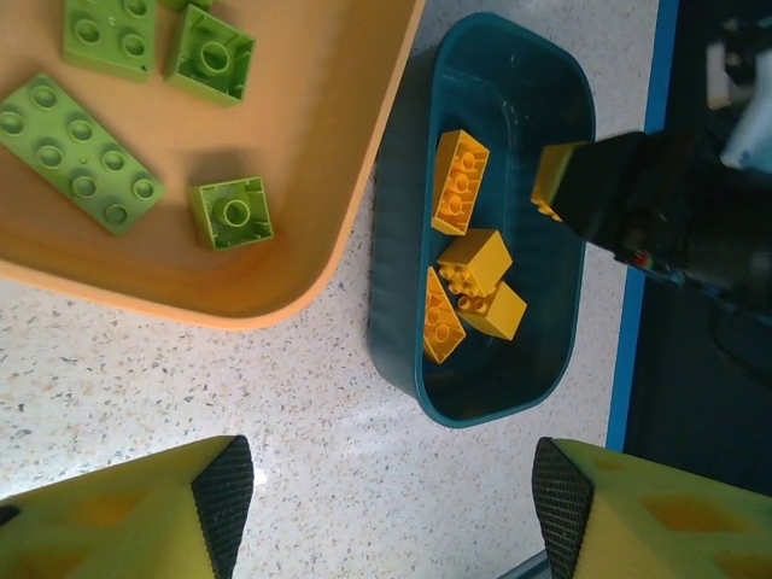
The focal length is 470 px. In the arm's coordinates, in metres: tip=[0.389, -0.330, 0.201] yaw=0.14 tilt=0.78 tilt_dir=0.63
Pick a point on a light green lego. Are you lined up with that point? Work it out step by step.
Light green lego: pixel (46, 129)
Where the gripper would land, going straight down: (153, 320)
Offset right in the image ≈ -0.037 m
Offset up in the image ≈ 0.085 m
Image right, in the arm's axes = (cos(yaw), sin(yaw)) = (cos(0.14), sin(0.14)) = (0.990, 0.140)
Image up, in the arm's axes = (-sin(yaw), cos(yaw)) = (-0.140, 0.990)
Move = offset right · image right + offset up · image up = -0.037 · (0.990, 0.140) + 0.085 · (-0.140, 0.990) = (-0.049, 0.079) m
New position = tip + move = (0.389, -0.330) + (-0.049, 0.079) = (0.340, -0.251) m
Length of the move = √((-0.049)² + 0.079²) = 0.093 m
Lined up (within 0.02 m)? 0.093 ≥ 0.02, so no
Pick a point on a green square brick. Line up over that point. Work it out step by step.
Green square brick: pixel (109, 33)
Where the gripper would land, going straight down: (153, 320)
Offset right in the image ≈ -0.014 m
Offset up in the image ≈ 0.125 m
Image right, in the arm's axes = (cos(yaw), sin(yaw)) = (cos(0.14), sin(0.14)) = (0.990, 0.140)
Image up, in the arm's axes = (-sin(yaw), cos(yaw)) = (-0.140, 0.990)
Move = offset right · image right + offset up · image up = -0.014 · (0.990, 0.140) + 0.125 · (-0.140, 0.990) = (-0.031, 0.122) m
New position = tip + move = (0.389, -0.330) + (-0.031, 0.122) = (0.358, -0.208) m
Length of the move = √((-0.031)² + 0.122²) = 0.126 m
Lined up before moving (within 0.02 m)? 0.126 ≥ 0.02, so no
